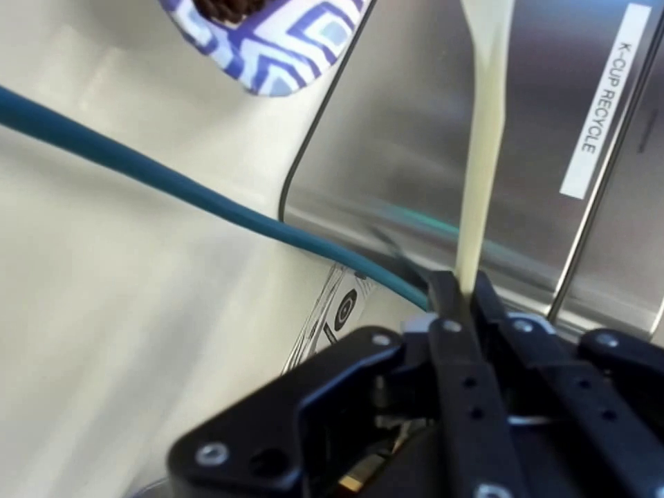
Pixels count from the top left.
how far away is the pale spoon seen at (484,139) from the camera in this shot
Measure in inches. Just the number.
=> 4.6
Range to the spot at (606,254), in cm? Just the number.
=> 24.5
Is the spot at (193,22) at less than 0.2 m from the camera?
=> yes
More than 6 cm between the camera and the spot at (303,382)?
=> yes
